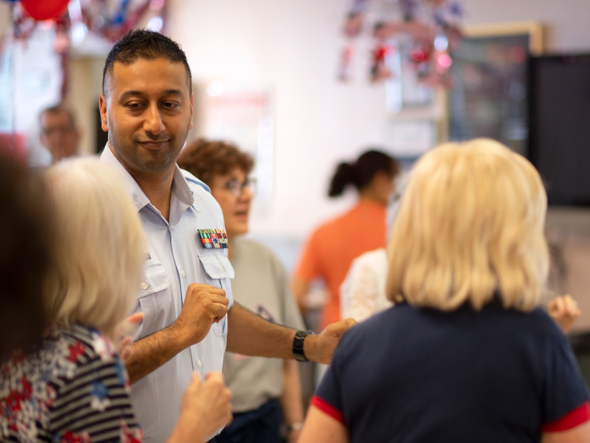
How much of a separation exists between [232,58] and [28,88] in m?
1.67

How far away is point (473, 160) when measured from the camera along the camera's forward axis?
1.28 m

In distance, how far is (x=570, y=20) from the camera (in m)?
4.25

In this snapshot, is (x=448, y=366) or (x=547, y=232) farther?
(x=547, y=232)

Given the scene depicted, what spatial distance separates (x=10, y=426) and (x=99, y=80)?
4.84 meters

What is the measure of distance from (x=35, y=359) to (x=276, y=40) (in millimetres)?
4221

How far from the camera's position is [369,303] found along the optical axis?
245cm

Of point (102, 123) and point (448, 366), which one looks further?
point (102, 123)

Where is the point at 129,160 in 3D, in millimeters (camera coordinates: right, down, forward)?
(-390, -143, 1732)

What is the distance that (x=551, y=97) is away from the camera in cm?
406

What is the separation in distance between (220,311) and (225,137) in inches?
144

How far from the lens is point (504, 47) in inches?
173

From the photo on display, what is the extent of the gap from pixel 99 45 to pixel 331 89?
69.7 inches

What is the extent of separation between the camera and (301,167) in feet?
16.4

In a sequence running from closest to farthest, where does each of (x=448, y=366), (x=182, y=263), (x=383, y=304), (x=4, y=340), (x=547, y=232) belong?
(x=4, y=340), (x=448, y=366), (x=182, y=263), (x=383, y=304), (x=547, y=232)

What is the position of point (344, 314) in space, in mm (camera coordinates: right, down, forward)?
(175, 331, 2640)

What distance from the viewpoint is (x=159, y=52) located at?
1742 mm

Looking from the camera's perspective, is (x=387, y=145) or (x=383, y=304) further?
(x=387, y=145)

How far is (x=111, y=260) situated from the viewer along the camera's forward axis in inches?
44.3

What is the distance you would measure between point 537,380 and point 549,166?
10.1 ft

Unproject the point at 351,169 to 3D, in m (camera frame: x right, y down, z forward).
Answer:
(0.29, -0.27, 3.85)

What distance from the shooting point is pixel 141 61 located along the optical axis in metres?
1.72

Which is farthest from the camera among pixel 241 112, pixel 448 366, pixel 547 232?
pixel 241 112
